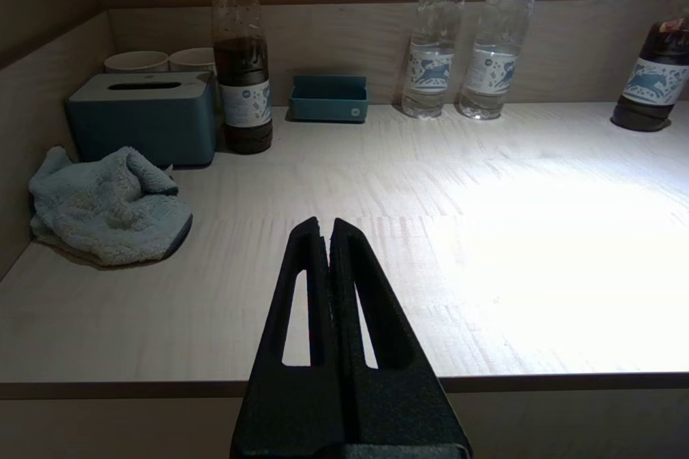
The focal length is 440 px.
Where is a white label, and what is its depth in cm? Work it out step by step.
Location: (244, 99)
Endpoints: (222, 107), (270, 103)
Size in pixels = sqrt((270 - 222)^2 + (107 - 103)^2) = 48 px
Actual size: about 5.9 cm
Distance from the camera = focal length * actual size / size in pixels = 440 * 5.9 / 48 = 54.1 cm
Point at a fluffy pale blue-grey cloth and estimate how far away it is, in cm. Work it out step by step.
Location: (113, 216)
Endpoints: (34, 205), (188, 207)
Size in pixels = sqrt((188 - 34)^2 + (207 - 205)^2) = 154 px
Actual size: about 14.7 cm
Distance from the camera = focal length * actual size / size in pixels = 440 * 14.7 / 154 = 42.0 cm
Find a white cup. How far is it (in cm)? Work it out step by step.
Location: (135, 62)
Endpoints: (103, 63), (167, 60)
Size in pixels = sqrt((167 - 103)^2 + (63 - 60)^2) = 64 px
Actual size: about 8.6 cm
Distance from the camera = focal length * actual size / size in pixels = 440 * 8.6 / 64 = 59.1 cm
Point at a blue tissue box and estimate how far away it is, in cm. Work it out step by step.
Location: (146, 111)
Endpoints: (69, 121), (214, 119)
Size in pixels = sqrt((214 - 69)^2 + (121 - 119)^2) = 145 px
Actual size: about 16.7 cm
Distance from the camera = focal length * actual size / size in pixels = 440 * 16.7 / 145 = 50.7 cm
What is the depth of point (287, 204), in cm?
48.5
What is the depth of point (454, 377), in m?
0.310
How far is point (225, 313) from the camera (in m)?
0.361
